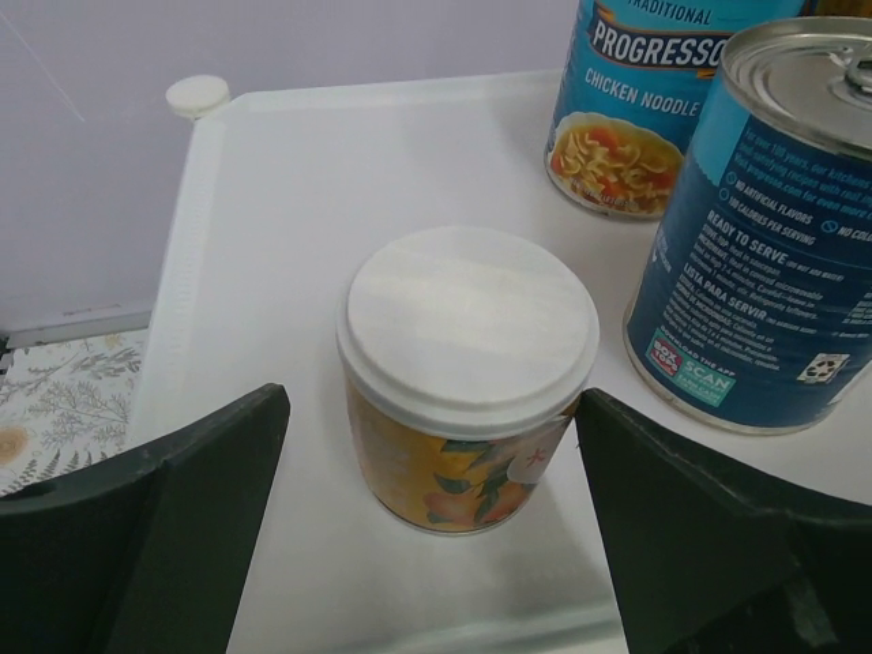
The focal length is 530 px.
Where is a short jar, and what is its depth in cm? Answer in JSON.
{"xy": [466, 327], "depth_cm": 12.6}
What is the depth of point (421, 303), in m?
0.130
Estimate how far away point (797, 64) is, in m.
0.147
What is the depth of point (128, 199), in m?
0.503
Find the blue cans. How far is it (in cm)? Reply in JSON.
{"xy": [763, 259], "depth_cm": 14.4}
